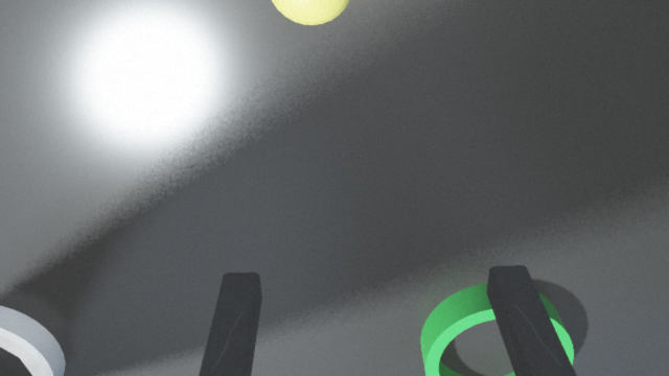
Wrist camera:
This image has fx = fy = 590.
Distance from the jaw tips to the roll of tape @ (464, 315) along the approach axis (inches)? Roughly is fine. 5
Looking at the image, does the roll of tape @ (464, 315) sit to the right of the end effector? Yes.
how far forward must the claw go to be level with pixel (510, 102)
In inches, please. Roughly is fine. 6
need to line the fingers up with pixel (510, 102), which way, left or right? right
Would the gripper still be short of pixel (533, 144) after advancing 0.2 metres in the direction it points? No.
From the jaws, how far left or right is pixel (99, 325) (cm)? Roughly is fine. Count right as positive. -16
